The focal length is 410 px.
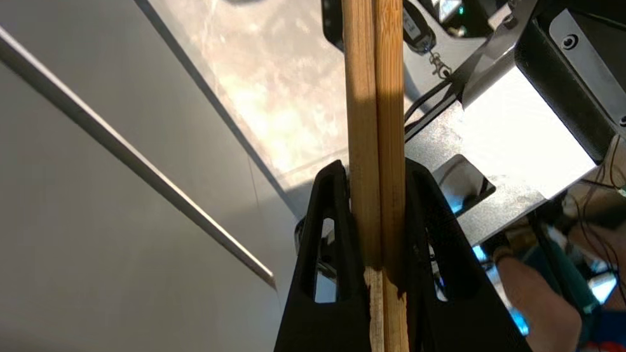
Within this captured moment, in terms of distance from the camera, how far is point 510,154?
1.137ft

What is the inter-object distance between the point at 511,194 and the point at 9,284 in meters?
0.40

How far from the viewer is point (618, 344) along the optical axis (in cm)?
126.7

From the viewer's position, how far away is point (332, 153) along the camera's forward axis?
4.208 ft

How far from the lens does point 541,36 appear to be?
11.99 inches

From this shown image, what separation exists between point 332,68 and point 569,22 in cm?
79.4

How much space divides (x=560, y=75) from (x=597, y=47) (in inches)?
1.38

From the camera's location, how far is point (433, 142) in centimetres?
35.7

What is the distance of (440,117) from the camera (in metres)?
0.34

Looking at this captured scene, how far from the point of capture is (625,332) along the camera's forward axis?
126.7 cm

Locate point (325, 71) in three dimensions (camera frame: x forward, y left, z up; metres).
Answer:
(1.053, -0.033, 0.265)

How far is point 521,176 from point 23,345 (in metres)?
0.39

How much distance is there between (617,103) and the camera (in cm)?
31.3

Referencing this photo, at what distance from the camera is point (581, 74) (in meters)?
0.31

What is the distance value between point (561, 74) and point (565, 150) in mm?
66

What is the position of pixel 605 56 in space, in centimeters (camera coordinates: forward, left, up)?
(28.3, -21.3, 8.7)

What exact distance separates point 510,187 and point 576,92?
97mm

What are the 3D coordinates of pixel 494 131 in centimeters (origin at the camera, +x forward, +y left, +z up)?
(33.6, -15.3, 3.7)
